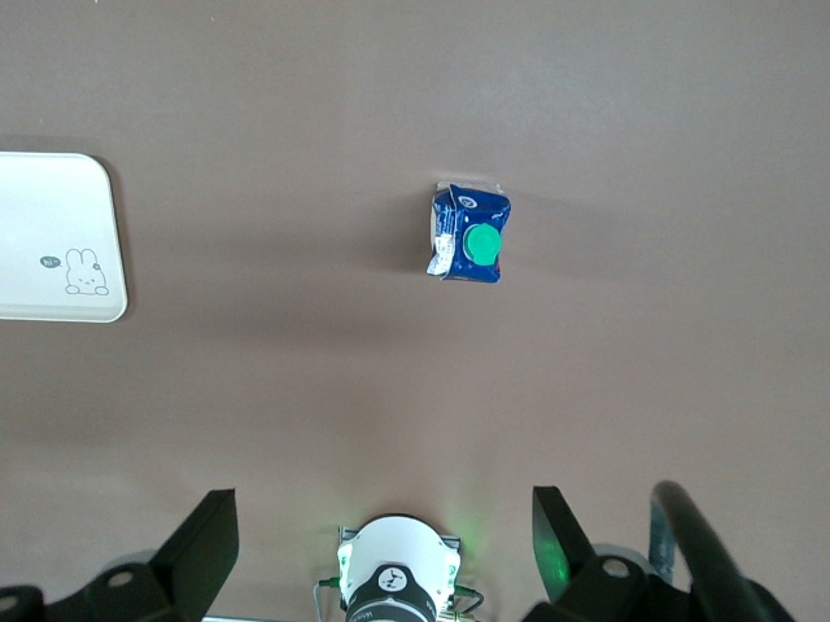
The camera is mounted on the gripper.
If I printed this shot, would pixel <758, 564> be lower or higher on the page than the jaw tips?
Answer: lower
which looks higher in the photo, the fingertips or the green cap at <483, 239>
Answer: the green cap at <483, 239>
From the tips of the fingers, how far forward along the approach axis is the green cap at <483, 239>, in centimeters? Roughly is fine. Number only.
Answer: 27
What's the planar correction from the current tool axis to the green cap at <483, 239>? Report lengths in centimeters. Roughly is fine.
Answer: right 7; up 9
